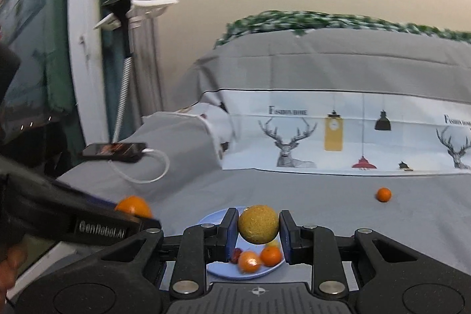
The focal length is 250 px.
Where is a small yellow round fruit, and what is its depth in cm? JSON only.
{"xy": [259, 221], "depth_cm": 12.8}
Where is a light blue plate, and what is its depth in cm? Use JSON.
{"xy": [225, 270], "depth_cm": 39.9}
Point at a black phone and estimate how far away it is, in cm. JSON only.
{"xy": [124, 152], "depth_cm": 47.3}
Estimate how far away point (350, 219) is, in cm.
51.4
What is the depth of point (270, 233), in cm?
12.7
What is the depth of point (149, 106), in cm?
104.6
